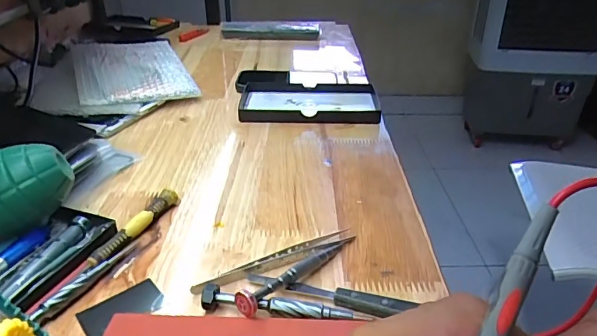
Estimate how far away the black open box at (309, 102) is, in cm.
59.7
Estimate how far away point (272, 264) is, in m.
0.34
